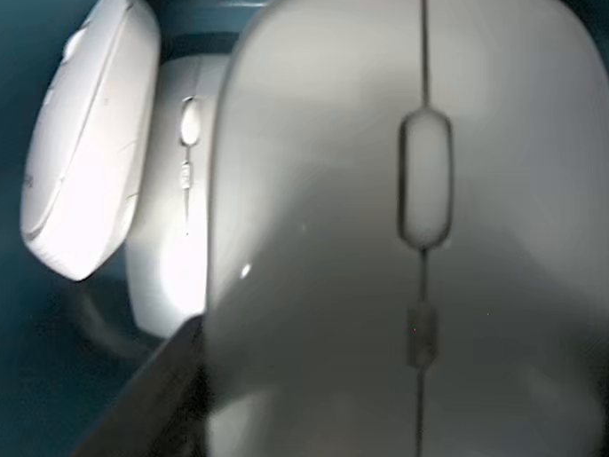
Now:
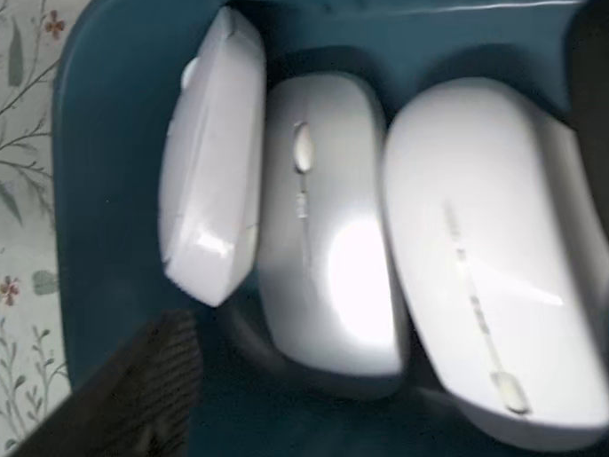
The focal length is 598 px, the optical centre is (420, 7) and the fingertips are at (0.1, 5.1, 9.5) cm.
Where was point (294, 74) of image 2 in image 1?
[184, 53]
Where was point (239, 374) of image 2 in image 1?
[87, 362]
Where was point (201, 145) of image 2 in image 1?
[91, 110]
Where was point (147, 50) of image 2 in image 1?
[30, 17]
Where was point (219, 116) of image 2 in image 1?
[113, 83]
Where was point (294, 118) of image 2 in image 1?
[182, 94]
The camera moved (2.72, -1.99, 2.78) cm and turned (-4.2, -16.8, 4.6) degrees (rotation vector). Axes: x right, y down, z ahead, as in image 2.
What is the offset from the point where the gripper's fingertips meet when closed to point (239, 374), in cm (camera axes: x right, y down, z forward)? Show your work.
Match in image 1: (87, 362)
Lens distortion: small
Corrected for the turn = (87, 362) rotated by (4.2, 16.8, -4.6) degrees = (320, 289)
Disparity in y = 289 − 374 = -85 px
Pixels from centre = 289 − 7 = 282 px
Depth = (focal length × move down − pixels from centre × move ahead) / disparity = (598 × (-1.99) − 282 × 2.78) / (-85) = (-1190.02 − 783.96) / (-85) = -1973.98 / (-85) = 23.2 cm
Right of the camera ≈ -7.0 cm
Down from the camera ≈ 13.3 cm
From the fingertips = (right, down, depth) − fingertips = (-7.0, 13.3, 23.2) − (0.1, 5.1, 9.5) = (-7.1, 8.2, 13.7) cm
Between the fingers? no
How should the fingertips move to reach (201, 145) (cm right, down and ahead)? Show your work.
Match in image 1: (91, 110)
Lens distortion: small
Corrected for the turn = (91, 110) rotated by (4.2, 16.8, -4.6) degrees = (301, 73)
Disparity in x = 301 − 201 = 100 px
Pixels from centre = 301 − 420 = -119 px
Depth = (focal length × move right − pixels from centre × move ahead) / disparity = (598 × 2.72 − (-119) × 2.78) / 100 = (1626.56 − (-330.82)) / 100 = 1957.38 / 100 = 19.6 cm
Right of the camera ≈ -7.2 cm
Down from the camera ≈ 4.2 cm
From the fingertips = (right, down, depth) − fingertips = (-7.2, 4.2, 19.6) − (0.1, 5.1, 9.5) = (-7.3, -0.9, 10.1) cm
Between the fingers? no
